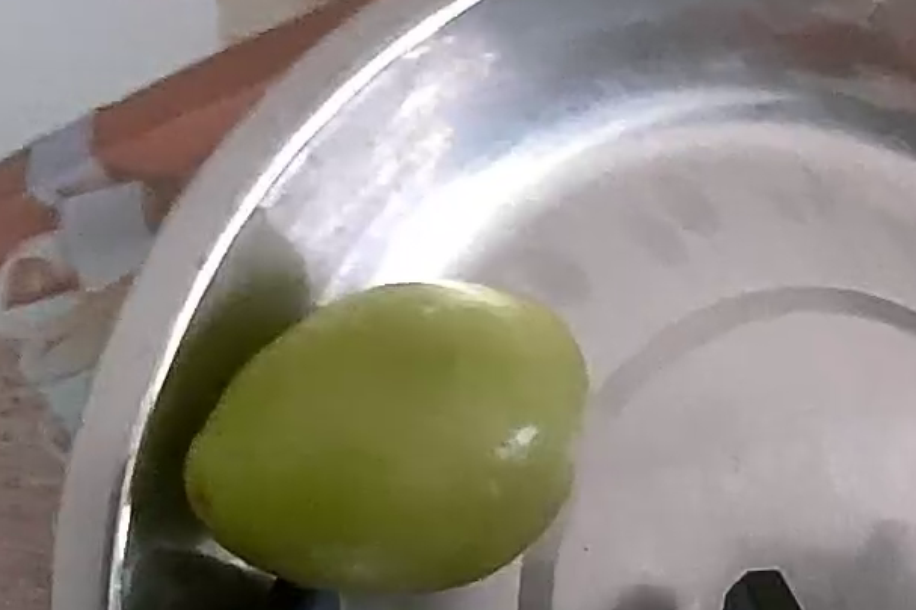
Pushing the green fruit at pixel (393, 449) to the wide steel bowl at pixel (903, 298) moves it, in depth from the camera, farther
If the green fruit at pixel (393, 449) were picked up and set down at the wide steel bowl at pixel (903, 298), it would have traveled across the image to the right.
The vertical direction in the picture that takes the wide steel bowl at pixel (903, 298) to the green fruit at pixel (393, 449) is down.
